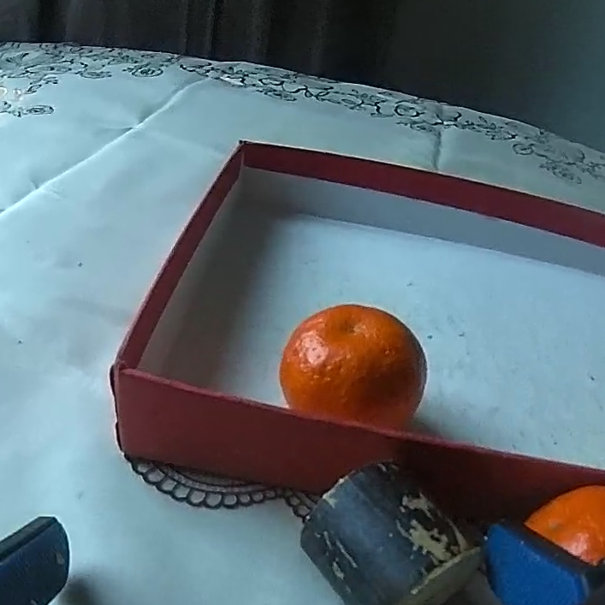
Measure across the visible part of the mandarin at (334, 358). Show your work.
Physical span ~ 4.3 cm
Edge pixels: (283, 349), (425, 376)
Span in the image = sqrt((425 - 283)**2 + (376 - 349)**2) = 145 px
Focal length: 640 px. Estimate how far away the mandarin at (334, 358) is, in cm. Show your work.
Depth = focal length * physical span / span in the image = 640 * 4.3 / 145 = 19.0 cm
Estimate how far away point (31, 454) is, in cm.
18.0
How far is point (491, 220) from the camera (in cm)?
31.1
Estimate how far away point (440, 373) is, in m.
0.233
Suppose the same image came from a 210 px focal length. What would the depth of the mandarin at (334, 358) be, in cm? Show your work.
Depth = focal length * physical span / span in the image = 210 * 4.3 / 145 = 6.2 cm
